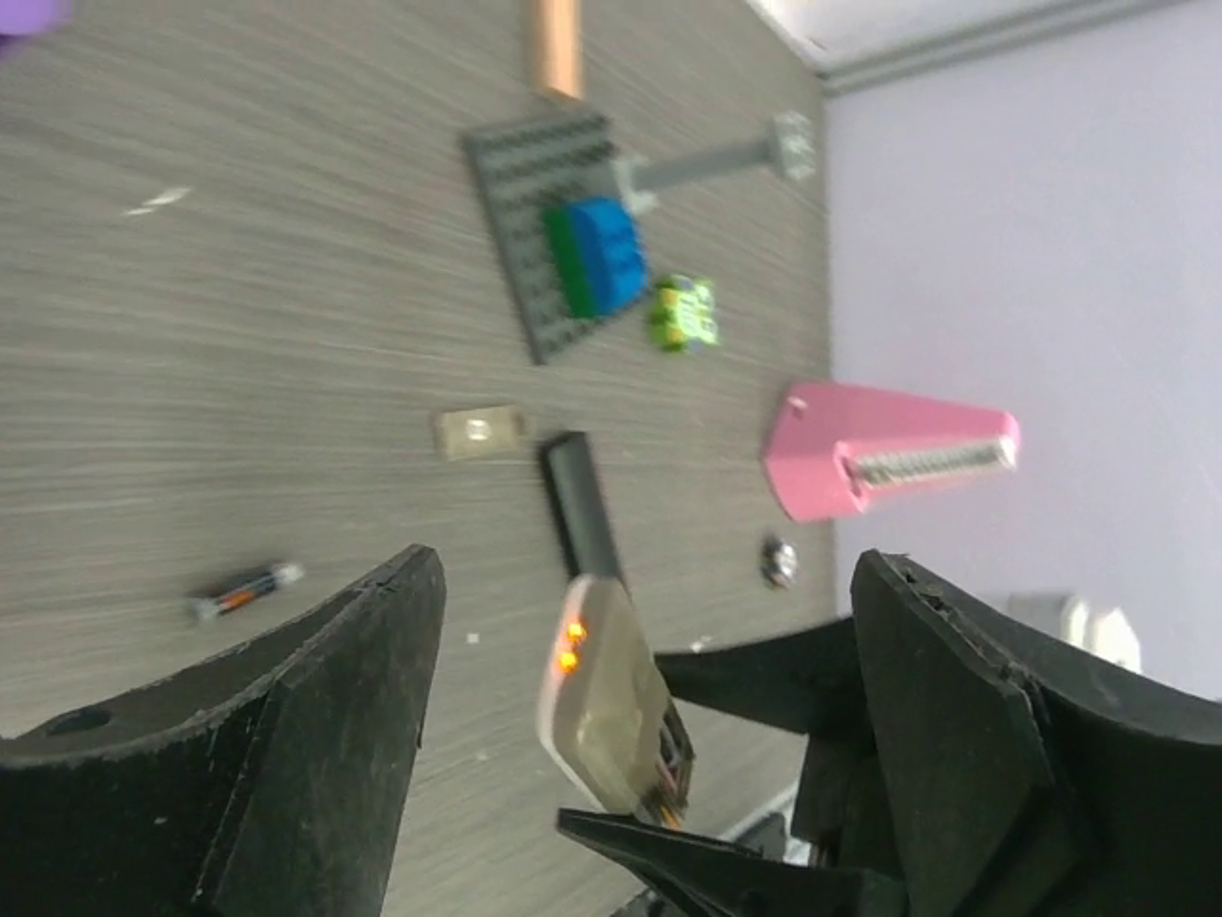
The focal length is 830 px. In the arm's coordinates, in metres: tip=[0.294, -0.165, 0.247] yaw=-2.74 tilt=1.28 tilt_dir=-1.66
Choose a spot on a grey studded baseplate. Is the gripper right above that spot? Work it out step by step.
Grey studded baseplate: pixel (533, 157)
Spot straight below the gripper: (65, 566)
Offset right in the image ≈ 0.205 m
Offset up in the image ≈ 0.230 m
Image right, in the arm's axes = (cos(yaw), sin(yaw)) = (cos(-2.74), sin(-2.74)) = (-0.920, -0.391)
Image up, in the arm's axes = (-sin(yaw), cos(yaw)) = (0.391, -0.920)
Move = offset right × image right + offset up × image up = 0.205 × (-0.920, -0.391) + 0.230 × (0.391, -0.920) = (-0.099, -0.292) m
Target = tip + move = (0.294, -0.165) + (-0.099, -0.292) = (0.195, -0.457) m
Length of the move = √((-0.099)² + (-0.292)²) = 0.308 m
Lined up (within 0.02 m)? 0.308 ≥ 0.02, so no
